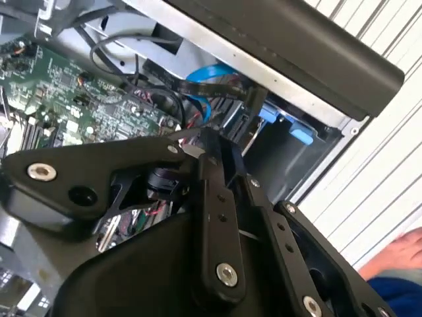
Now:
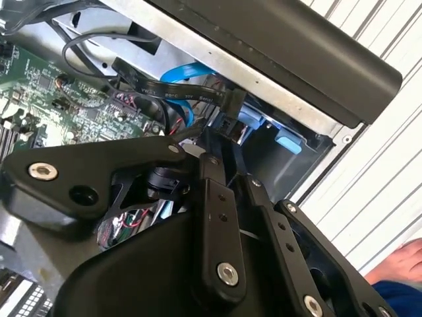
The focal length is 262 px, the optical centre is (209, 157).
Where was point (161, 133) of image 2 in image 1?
[177, 127]
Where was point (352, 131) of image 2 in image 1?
[359, 124]
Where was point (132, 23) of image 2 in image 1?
[157, 25]
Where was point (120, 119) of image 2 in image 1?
[138, 114]
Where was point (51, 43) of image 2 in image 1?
[73, 43]
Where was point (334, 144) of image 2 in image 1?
[343, 136]
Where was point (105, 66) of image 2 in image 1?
[122, 64]
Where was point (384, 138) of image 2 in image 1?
[387, 131]
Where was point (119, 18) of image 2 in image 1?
[144, 21]
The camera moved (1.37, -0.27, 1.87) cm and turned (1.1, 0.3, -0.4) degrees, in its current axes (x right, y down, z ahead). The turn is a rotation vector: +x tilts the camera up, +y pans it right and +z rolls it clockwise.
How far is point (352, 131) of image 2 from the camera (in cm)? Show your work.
Same point in image 1: (359, 124)
Lens distortion: small
With the camera's turn undone = (359, 124) rotated by (-1.1, -0.3, 0.4) degrees = (357, 130)
Shift in x = 357 - 352 = 5 px, too small to triangulate
Depth by eye ~ 14.6 cm
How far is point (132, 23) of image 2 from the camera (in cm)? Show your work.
Same point in image 1: (157, 25)
Lens distortion: small
With the camera's turn undone = (157, 25) rotated by (-1.1, -0.3, 0.4) degrees = (157, 31)
Shift in x = 157 - 132 = 25 px
Pixels from centre = 157 - 209 = -52 px
Depth = (focal length * move right - pixels from centre * move ahead) / shift = (262 * 1.37 - (-52) * 1.87) / 25 = (358.94 - (-97.24)) / 25 = 456.18 / 25 = 18.2 cm
